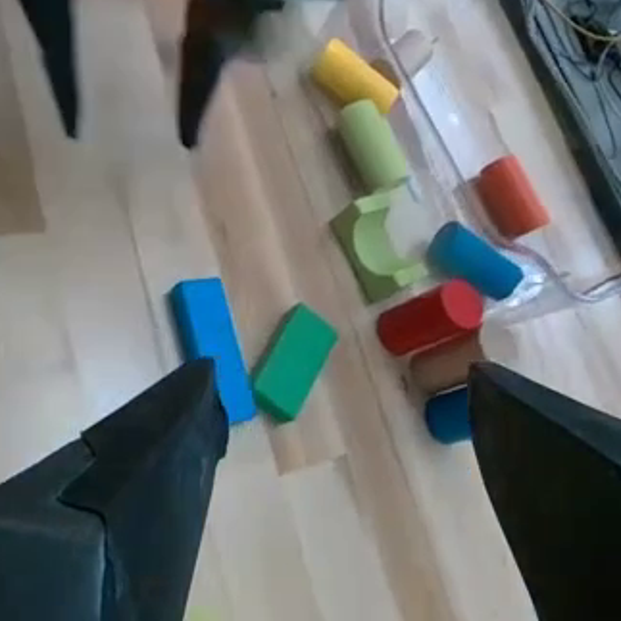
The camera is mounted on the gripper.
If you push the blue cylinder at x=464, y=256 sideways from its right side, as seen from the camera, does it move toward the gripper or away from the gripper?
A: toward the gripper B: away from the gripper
A
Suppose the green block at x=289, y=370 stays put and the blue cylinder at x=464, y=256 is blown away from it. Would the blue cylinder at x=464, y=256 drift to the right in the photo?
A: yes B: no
A
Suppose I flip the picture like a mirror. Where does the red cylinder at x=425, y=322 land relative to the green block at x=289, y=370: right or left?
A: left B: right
A
